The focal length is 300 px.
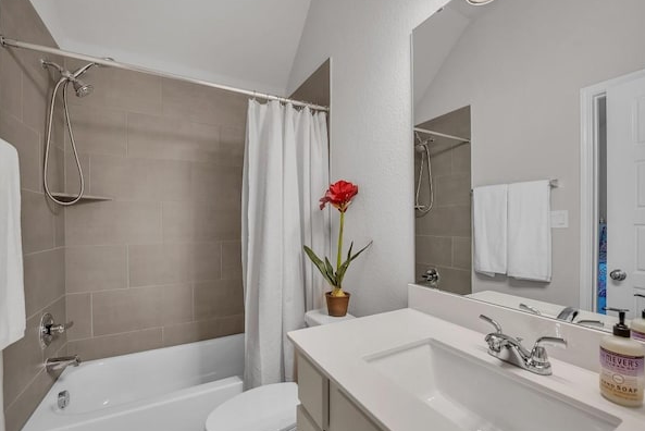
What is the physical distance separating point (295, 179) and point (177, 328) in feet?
4.52

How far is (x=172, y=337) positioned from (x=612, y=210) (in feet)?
7.78

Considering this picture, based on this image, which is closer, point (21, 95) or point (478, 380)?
point (478, 380)

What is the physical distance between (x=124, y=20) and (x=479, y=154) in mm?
2188

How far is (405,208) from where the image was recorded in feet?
4.09

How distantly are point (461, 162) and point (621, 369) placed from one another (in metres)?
0.69

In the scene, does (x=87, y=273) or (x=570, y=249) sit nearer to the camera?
(x=570, y=249)

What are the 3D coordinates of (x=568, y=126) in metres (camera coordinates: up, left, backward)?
(0.22, -0.62, -0.73)

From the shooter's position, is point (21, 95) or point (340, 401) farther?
point (21, 95)

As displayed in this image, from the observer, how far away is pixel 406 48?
4.05ft

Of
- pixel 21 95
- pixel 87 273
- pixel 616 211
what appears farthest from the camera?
pixel 87 273

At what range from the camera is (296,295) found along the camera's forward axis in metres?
1.64

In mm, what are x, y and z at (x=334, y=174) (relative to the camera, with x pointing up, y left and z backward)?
(242, -74, -1753)

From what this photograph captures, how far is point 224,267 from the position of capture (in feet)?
7.33

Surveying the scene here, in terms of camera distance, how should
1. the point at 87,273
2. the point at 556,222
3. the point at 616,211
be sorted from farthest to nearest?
the point at 87,273 → the point at 556,222 → the point at 616,211

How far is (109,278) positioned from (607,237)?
238cm

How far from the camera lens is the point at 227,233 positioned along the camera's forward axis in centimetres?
225

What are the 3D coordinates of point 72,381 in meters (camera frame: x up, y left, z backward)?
(-0.90, 1.36, -1.64)

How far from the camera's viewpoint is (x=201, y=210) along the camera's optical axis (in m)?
2.17

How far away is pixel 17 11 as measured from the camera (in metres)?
1.30

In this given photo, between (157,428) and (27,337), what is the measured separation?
2.23 ft

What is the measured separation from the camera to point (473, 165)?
99 centimetres

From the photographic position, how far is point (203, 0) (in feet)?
6.17
